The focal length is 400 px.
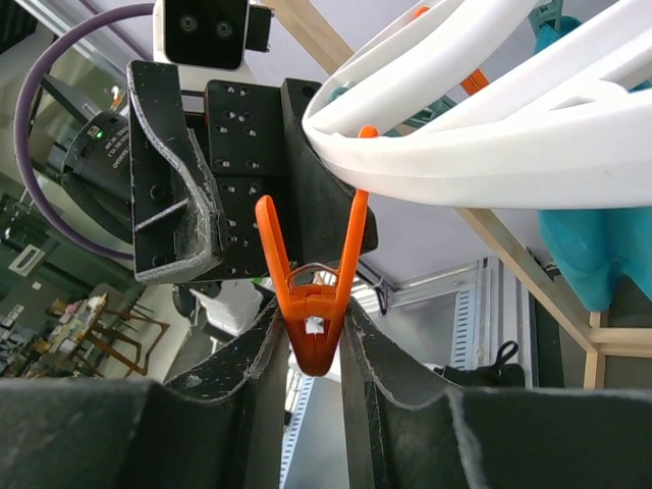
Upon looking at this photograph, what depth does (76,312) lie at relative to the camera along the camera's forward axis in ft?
12.45

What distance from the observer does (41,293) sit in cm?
399.2

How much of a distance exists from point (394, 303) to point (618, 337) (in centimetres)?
42.1

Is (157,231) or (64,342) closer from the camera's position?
(157,231)

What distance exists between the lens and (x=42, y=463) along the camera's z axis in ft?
0.10

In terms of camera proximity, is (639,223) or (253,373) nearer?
(253,373)

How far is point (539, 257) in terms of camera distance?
64.9 cm

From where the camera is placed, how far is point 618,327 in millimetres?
475

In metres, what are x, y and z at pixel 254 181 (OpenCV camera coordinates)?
(-0.035, -0.032, 0.193)

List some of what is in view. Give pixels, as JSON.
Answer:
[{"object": "orange clip", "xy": [311, 326]}, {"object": "hanger", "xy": [508, 93]}]

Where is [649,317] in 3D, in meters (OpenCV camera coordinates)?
(0.374, 0.080, 0.456)

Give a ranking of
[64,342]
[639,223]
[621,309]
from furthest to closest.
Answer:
[64,342], [621,309], [639,223]

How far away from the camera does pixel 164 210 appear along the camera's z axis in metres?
0.17

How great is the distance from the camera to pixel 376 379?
0.07m

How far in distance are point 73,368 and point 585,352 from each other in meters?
4.17

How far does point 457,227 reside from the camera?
67.6cm

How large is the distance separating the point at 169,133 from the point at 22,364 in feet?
15.98

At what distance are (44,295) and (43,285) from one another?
104 mm
